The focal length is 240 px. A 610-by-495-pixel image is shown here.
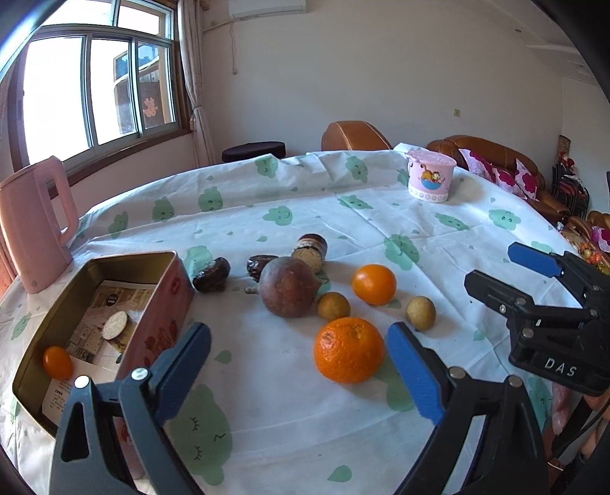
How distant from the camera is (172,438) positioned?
10.3cm

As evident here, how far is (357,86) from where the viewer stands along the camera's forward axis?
1.861 m

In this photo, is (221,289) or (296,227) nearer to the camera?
(221,289)

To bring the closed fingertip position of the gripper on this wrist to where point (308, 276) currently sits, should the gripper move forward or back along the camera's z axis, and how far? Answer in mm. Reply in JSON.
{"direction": "forward", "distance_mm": 49}

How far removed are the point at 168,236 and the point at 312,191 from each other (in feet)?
0.849

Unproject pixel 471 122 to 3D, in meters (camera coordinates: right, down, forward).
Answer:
(2.118, -1.698, 1.871)

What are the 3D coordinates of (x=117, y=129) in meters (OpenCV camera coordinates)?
(-1.279, -0.933, 1.076)

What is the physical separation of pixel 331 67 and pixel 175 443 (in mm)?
2697

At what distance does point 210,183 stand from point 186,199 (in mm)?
52

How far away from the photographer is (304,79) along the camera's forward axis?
72.79 inches

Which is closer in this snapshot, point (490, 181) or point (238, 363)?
point (238, 363)

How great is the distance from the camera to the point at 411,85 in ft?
5.778

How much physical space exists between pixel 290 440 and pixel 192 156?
8.035 feet

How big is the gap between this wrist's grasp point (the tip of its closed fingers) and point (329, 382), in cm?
5.4

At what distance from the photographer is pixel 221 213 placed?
366 millimetres

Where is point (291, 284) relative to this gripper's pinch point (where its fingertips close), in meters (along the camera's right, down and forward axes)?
(-0.005, -0.018, 0.039)

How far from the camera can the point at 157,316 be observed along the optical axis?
5.97 inches

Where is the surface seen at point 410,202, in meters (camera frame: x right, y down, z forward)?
(0.202, -0.106, 0.379)

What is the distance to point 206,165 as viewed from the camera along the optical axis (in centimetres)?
209.6

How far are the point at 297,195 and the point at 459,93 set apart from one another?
115.85 inches

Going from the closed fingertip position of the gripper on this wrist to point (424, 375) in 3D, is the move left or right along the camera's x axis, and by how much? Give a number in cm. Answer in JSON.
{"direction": "right", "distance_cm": 4.7}

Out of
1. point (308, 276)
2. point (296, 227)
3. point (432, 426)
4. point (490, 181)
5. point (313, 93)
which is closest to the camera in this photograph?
point (432, 426)

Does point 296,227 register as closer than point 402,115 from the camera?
Yes

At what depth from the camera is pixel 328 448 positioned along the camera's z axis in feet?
0.339

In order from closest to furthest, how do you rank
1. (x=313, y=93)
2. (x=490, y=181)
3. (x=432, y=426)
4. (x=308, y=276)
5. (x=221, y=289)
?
(x=432, y=426) < (x=308, y=276) < (x=221, y=289) < (x=490, y=181) < (x=313, y=93)

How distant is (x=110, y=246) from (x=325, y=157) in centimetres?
44.0

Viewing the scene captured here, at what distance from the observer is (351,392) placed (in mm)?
134
